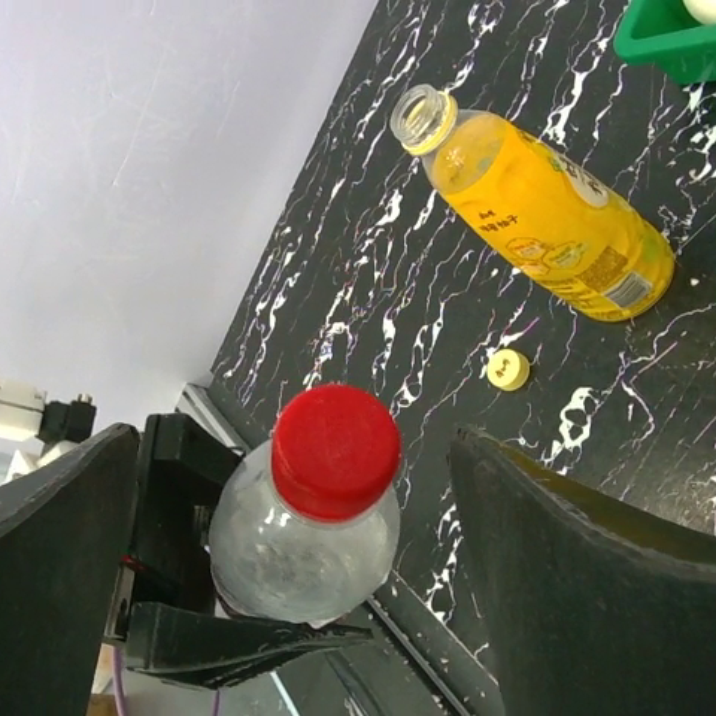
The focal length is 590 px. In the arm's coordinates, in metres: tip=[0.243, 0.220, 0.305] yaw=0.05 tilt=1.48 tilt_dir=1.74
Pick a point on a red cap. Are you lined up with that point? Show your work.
Red cap: at (334, 458)
Where the gripper would land if it went straight down: (295, 440)
Offset right in the image ≈ 0.011 m
Offset up in the image ≈ -0.008 m
Image right, in the arm's axes = (cos(yaw), sin(yaw)) = (cos(0.05), sin(0.05)) = (0.999, 0.050)
Image up, in the arm's axes = (-sin(yaw), cos(yaw)) = (-0.050, 0.999)
Move = offset right × image right + offset up × image up = 0.011 × (0.999, 0.050) + (-0.008) × (-0.050, 0.999) = (0.011, -0.007) m
New position = tip + move = (0.243, 0.220) + (0.011, -0.007) = (0.254, 0.213) m
Distance to move = √(0.011² + (-0.007)²) = 0.013 m
Lined up (within 0.02 m)? 0.013 < 0.02, so yes
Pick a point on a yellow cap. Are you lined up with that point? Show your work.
Yellow cap: at (507, 372)
Where the gripper would land if it went straight down: (295, 440)
Offset right in the image ≈ -0.089 m, ignoring height (the point only appears right of the landing spot because of the viewpoint)
Offset up in the image ≈ 0.162 m
Image right, in the arm's axes = (cos(yaw), sin(yaw)) = (cos(0.05), sin(0.05)) = (0.999, 0.050)
Image up, in the arm's axes = (-sin(yaw), cos(yaw)) = (-0.050, 0.999)
Move = offset right × image right + offset up × image up = -0.089 × (0.999, 0.050) + 0.162 × (-0.050, 0.999) = (-0.097, 0.157) m
New position = tip + move = (0.243, 0.220) + (-0.097, 0.157) = (0.146, 0.377) m
Distance to move = √((-0.097)² + 0.157²) = 0.185 m
Lined up (within 0.02 m)? 0.185 ≥ 0.02, so no
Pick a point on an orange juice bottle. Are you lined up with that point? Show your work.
Orange juice bottle: at (533, 205)
Where the gripper would land if it went straight down: (295, 440)
Offset right in the image ≈ 0.017 m
Offset up in the image ≈ 0.164 m
Image right, in the arm's axes = (cos(yaw), sin(yaw)) = (cos(0.05), sin(0.05)) = (0.999, 0.050)
Image up, in the arm's axes = (-sin(yaw), cos(yaw)) = (-0.050, 0.999)
Move = offset right × image right + offset up × image up = 0.017 × (0.999, 0.050) + 0.164 × (-0.050, 0.999) = (0.009, 0.165) m
New position = tip + move = (0.243, 0.220) + (0.009, 0.165) = (0.252, 0.385) m
Distance to move = √(0.009² + 0.165²) = 0.165 m
Lined up (within 0.02 m)? 0.165 ≥ 0.02, so no
